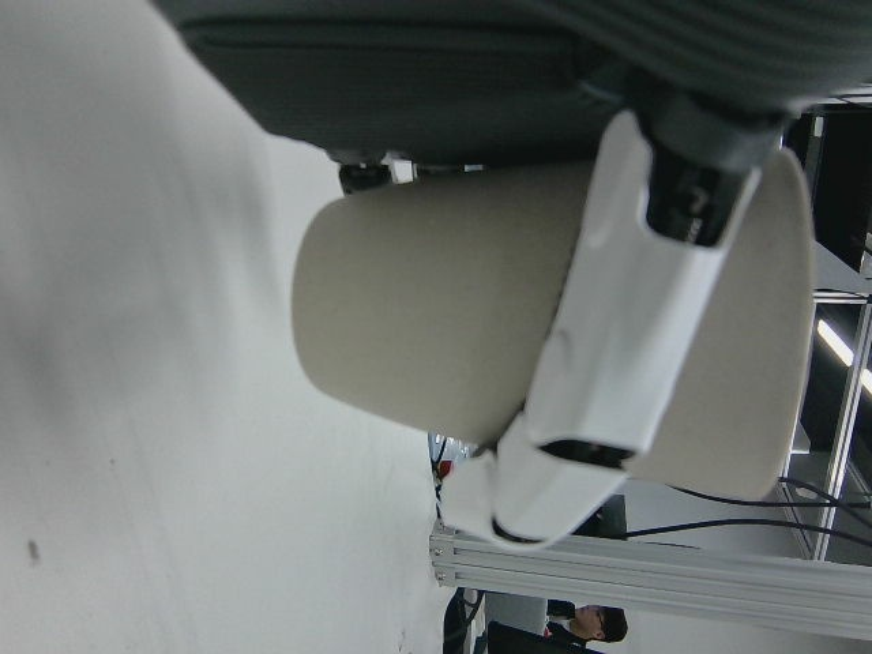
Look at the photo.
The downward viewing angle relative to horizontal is 14°.
